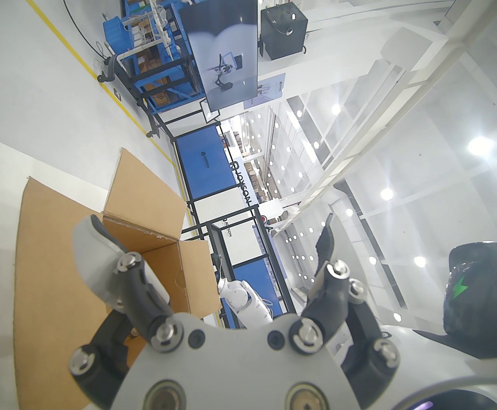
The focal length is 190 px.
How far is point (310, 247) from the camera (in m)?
6.034
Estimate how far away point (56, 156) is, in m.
1.052
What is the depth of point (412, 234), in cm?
393.6
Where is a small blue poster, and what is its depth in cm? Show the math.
Location: (277, 84)
Opposite edges: (260, 80), (268, 101)
Size in the image = √((268 - 260)² + (101 - 80)²) = 22 px
Physical size ≈ 44.2 cm
Distance from the camera = focal length · physical size / size in the image = 190 · 44.2 / 22 = 381.7 cm
